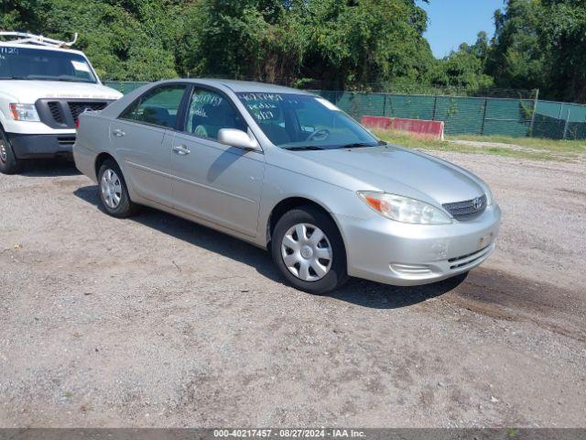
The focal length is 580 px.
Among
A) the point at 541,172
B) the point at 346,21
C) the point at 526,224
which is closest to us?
the point at 526,224

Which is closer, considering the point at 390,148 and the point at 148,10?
the point at 390,148

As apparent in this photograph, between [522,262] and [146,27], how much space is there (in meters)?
33.2

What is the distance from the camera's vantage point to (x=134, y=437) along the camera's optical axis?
2936 mm

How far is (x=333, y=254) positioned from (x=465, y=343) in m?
1.16

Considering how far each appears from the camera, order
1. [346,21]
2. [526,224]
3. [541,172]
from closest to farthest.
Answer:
[526,224] → [541,172] → [346,21]

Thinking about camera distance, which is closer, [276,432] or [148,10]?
[276,432]

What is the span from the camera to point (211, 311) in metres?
4.34

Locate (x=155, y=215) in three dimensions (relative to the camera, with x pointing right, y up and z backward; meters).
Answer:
(-1.65, 0.05, -6.89)

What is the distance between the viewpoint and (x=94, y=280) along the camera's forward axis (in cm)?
487

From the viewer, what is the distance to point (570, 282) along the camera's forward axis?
522 centimetres

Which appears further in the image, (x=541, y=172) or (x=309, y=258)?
(x=541, y=172)

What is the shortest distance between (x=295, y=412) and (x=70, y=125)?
6.83m

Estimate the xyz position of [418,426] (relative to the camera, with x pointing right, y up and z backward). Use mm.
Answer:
(671, -1101, -3078)

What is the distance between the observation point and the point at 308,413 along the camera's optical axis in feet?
10.3

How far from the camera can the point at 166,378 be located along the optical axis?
11.3 ft

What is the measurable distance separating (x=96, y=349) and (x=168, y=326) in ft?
1.72

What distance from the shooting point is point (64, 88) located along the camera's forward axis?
8961 millimetres

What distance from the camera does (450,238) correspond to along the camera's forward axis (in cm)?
426

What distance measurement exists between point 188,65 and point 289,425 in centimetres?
3211

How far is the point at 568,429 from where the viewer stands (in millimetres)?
3094

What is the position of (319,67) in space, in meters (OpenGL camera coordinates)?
(1.36, 7.92, -30.00)

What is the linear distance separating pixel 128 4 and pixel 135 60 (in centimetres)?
547
